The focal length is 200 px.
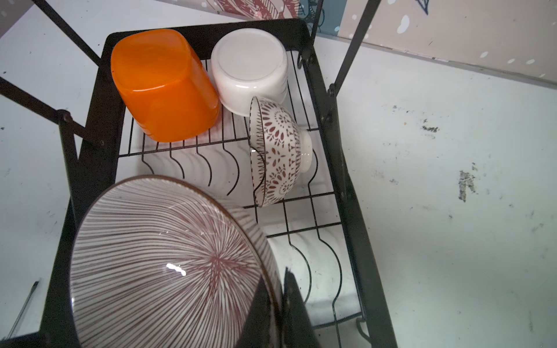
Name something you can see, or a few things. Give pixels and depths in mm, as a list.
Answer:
- rack (351,211): 215 mm

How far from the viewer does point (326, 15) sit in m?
0.386

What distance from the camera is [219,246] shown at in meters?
0.127

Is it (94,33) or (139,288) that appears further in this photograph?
(94,33)

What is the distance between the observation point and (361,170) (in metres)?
0.288

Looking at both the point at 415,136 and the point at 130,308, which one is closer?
the point at 130,308

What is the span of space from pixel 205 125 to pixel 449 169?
0.361 metres

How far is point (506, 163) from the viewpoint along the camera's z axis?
0.298 m

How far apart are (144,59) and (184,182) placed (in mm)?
204

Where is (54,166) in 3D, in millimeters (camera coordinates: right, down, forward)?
(-317, -6, 278)

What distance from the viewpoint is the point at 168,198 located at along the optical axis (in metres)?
0.111

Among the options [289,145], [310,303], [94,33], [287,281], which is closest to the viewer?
[287,281]

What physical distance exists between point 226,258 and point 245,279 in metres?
0.018

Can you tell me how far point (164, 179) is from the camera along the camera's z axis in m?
0.089

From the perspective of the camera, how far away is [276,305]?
7.4 centimetres

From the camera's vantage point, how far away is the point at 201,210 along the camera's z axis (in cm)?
11.9

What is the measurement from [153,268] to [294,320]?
104 millimetres

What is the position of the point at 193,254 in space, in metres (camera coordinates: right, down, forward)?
(-0.056, 0.052, 0.130)
